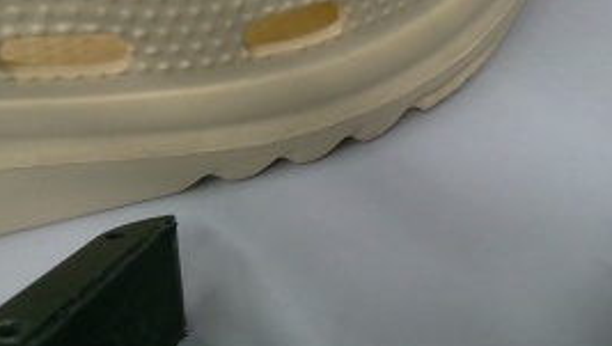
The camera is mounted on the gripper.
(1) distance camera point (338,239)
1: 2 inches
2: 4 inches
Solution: 2
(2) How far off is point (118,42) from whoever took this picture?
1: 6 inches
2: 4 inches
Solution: 2
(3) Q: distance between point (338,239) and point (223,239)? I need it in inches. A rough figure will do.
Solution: 1 inch.
